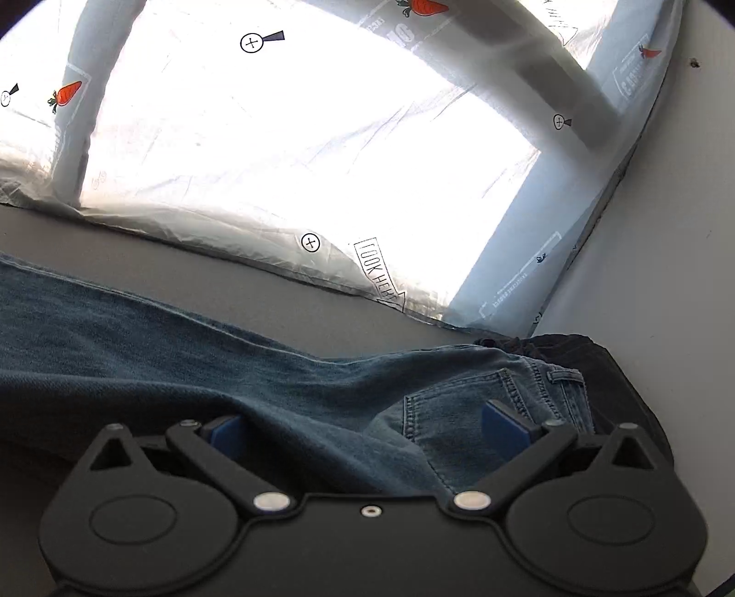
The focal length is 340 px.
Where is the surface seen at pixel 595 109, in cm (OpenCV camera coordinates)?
(39.2, -37.1, 42.7)

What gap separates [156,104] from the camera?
290mm

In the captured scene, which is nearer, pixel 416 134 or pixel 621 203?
pixel 416 134

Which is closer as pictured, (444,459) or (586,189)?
(444,459)

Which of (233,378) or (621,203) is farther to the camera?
(621,203)

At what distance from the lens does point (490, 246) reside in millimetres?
554

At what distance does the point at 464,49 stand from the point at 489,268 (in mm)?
366

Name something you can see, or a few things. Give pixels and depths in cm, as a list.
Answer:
- translucent printed plastic sheet (322, 161): 41.3 cm
- dark garment (611, 372): 43.2 cm
- back pocket (464, 413): 27.4 cm

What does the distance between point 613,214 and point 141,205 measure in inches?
32.65

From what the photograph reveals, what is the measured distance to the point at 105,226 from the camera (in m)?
0.337

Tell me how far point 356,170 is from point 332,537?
1.488 feet

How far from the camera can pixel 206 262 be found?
39.6 centimetres

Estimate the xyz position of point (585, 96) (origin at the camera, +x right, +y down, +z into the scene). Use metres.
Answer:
(0.362, -0.381, 0.410)

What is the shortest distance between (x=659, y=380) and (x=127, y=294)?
0.727 meters

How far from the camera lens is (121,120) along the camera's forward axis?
28.2cm

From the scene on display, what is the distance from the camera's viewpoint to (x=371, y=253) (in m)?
0.530

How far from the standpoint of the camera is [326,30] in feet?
0.971

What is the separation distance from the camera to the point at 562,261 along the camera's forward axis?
0.606m
